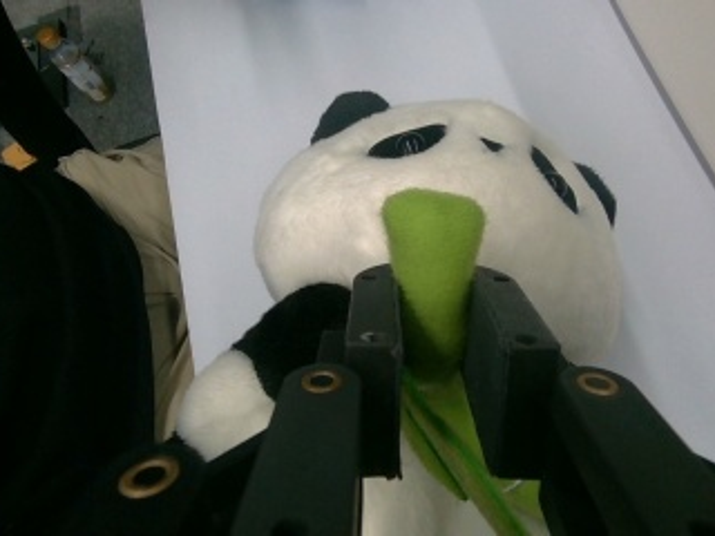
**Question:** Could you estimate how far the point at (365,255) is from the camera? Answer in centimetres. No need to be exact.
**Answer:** 13 cm

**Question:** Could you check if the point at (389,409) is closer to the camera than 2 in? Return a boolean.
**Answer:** False

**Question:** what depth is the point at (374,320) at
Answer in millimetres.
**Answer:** 84 mm

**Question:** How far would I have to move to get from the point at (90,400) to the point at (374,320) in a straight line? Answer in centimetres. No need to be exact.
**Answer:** 35 cm

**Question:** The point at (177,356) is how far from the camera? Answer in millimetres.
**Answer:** 421 mm

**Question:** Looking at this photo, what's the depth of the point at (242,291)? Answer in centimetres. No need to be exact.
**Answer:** 29 cm

